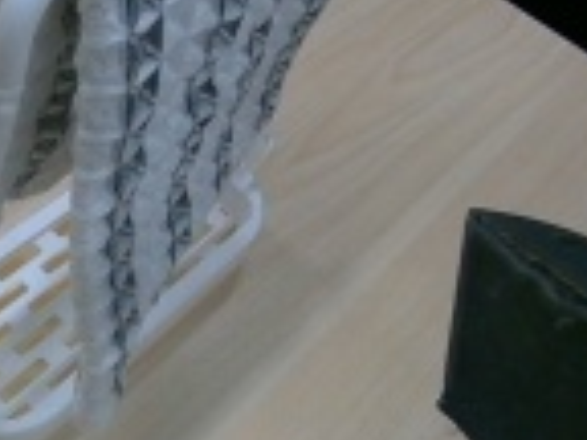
what depth is the white rack located at (30, 323) at
around 29.7 cm
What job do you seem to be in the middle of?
Possibly handling items around a white slotted tray
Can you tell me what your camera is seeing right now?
A grey and white textured item hangs over a white slotted tray on a light wooden surface, with a dark, boxy object at the right.
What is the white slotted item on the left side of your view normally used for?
Holding or draining things
